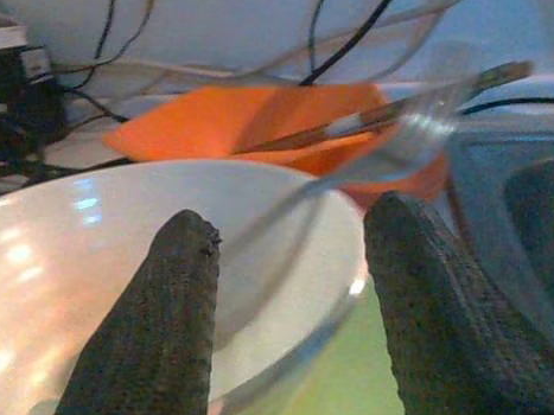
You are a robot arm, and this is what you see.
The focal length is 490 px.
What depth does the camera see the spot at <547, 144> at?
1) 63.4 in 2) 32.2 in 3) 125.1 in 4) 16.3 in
4
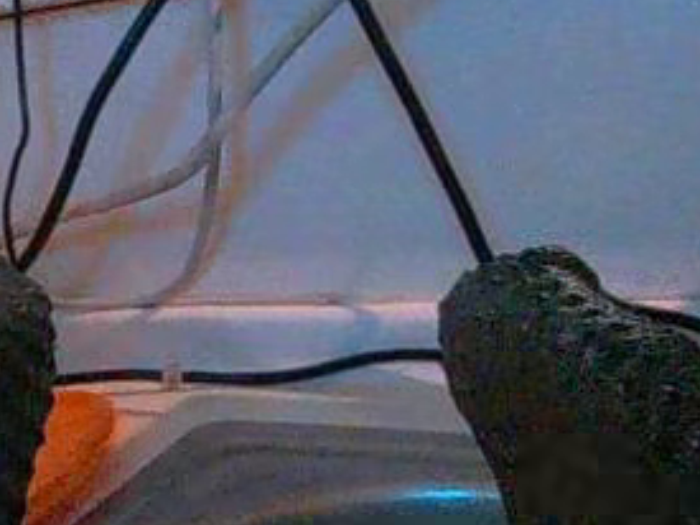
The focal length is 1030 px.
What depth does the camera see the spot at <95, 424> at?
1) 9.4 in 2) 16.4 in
2
